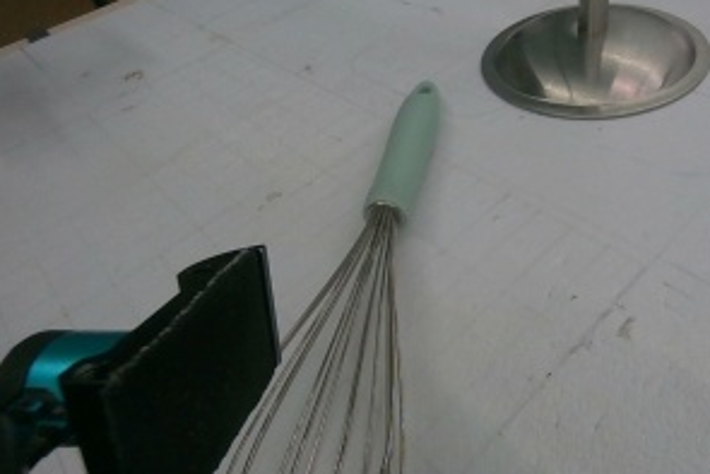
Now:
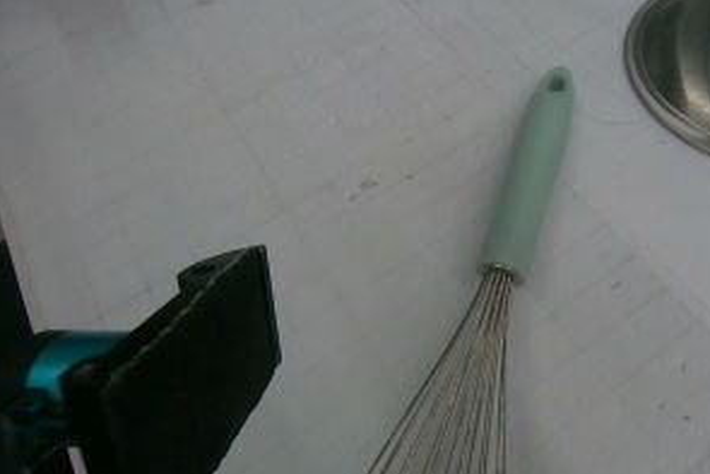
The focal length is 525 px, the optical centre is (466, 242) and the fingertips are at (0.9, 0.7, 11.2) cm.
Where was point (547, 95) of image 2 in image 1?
[416, 96]
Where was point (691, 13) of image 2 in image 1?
[534, 37]
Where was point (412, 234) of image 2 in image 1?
[313, 220]
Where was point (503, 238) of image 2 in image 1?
[383, 185]
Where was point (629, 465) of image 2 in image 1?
[528, 345]
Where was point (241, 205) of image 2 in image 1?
[158, 234]
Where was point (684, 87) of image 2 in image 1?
[541, 82]
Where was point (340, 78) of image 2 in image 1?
[247, 133]
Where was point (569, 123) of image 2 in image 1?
[438, 116]
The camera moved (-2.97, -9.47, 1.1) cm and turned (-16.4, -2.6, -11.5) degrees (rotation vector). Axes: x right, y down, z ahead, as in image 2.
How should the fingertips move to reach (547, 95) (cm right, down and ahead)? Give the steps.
Match in image 1: (416, 96)
Lens distortion: small
Corrected for the turn = (416, 96) rotated by (16.4, 2.6, 11.5) degrees = (485, -90)
Parallax in y = -90 - 95 = -185 px
Pixels from centre = -90 - 242 = -332 px
Depth = (focal length * move down - pixels from centre * move ahead) / parallax = (525 * (-9.47) - (-332) * 1.1) / (-185) = (-4971.75 - (-365.2)) / (-185) = -4606.55 / (-185) = 24.9 cm
Right of the camera = (x - centre x) * depth / focal length = (547 - 466) * 24.9 / 525 = 3.8 cm
Down from the camera = (y - centre y) * depth / focal length = (95 - 242) * 24.9 / 525 = -7.0 cm
Offset = (right, down, depth) - fingertips = (3.8, -7.0, 24.9) - (0.9, 0.7, 11.2) = (2.9, -7.7, 13.7) cm
If I closed now, would that point be between the fingertips? no
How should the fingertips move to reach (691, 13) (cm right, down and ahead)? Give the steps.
Match in image 1: (534, 37)
Lens distortion: small
Corrected for the turn = (534, 37) rotated by (16.4, 2.6, 11.5) degrees = (636, -141)
Parallax in y = -141 - 13 = -154 px
Pixels from centre = -141 - 242 = -383 px
Depth = (focal length * move down - pixels from centre * move ahead) / parallax = (525 * (-9.47) - (-383) * 1.1) / (-154) = (-4971.75 - (-421.3)) / (-154) = -4550.45 / (-154) = 29.5 cm
Right of the camera ≈ 12.8 cm
Down from the camera ≈ -13.0 cm
Offset = (right, down, depth) - fingertips = (12.8, -13.0, 29.5) - (0.9, 0.7, 11.2) = (11.9, -13.7, 18.3) cm
If I closed now, would that point be between the fingertips? no
